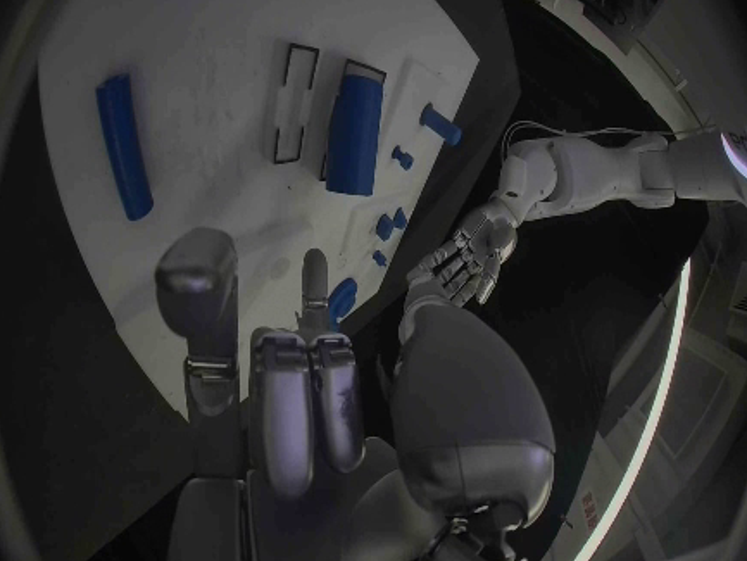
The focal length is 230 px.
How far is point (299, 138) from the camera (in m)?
0.12
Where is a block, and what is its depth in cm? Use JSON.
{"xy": [356, 133], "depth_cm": 12.5}
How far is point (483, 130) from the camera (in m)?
0.40
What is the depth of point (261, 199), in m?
0.14
